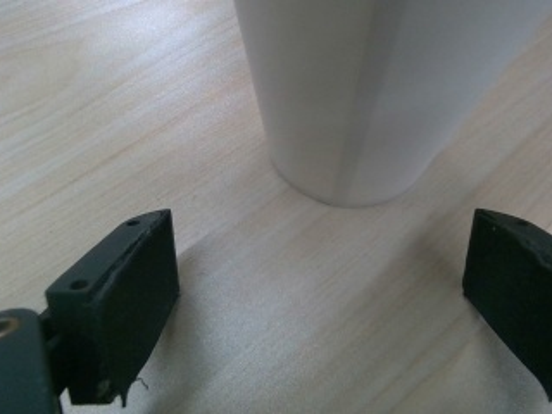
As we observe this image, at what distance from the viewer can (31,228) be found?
4.49 inches

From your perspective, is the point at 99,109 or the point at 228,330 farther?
the point at 99,109

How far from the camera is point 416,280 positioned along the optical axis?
0.10 m

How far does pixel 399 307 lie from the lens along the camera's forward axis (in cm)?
9.9

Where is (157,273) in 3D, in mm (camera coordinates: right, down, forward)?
(-25, 14, 81)

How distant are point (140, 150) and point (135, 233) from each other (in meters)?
0.06

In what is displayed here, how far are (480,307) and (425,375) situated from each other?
0.02 m

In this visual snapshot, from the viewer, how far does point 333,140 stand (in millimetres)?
86

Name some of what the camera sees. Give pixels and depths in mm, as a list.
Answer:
- cup (351, 95): 71 mm

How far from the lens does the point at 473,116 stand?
0.432ft

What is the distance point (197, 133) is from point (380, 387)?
9.6 cm

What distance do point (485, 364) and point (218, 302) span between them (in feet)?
0.23

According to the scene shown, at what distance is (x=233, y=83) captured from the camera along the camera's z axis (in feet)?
0.47

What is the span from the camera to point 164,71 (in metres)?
0.15

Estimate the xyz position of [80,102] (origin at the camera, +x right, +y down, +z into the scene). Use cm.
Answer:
(-7.2, -3.8, 13.9)

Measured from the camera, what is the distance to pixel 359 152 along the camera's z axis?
0.290 ft

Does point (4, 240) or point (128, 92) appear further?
point (128, 92)
